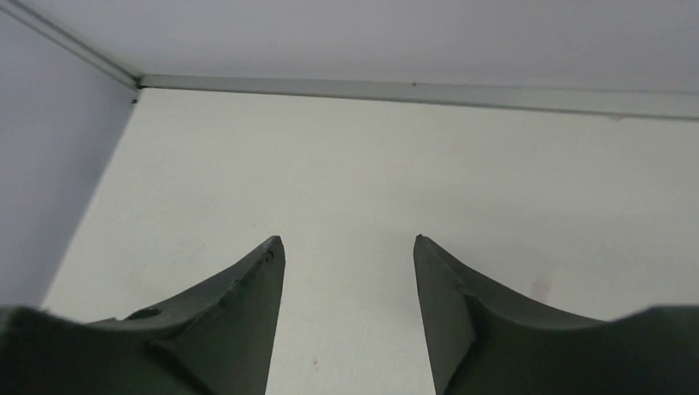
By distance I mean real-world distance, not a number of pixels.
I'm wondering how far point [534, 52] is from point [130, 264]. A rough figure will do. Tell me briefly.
55 cm
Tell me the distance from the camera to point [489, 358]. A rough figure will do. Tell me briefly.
Estimated at 7 cm.
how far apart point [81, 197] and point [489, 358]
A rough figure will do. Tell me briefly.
approx 81 cm
